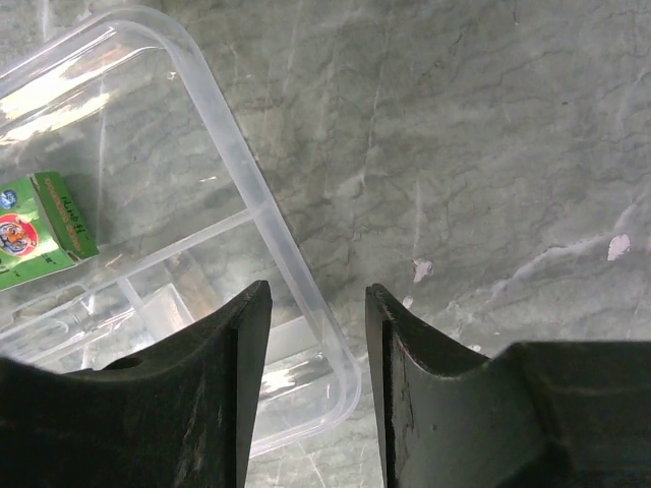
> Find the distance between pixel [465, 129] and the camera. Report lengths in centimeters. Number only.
14.6
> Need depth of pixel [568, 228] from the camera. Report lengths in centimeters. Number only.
15.5
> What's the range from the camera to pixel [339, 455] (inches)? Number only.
7.2
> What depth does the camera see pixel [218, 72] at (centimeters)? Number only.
14.1
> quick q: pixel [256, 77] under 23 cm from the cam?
Yes.
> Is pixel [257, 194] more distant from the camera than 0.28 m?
No.
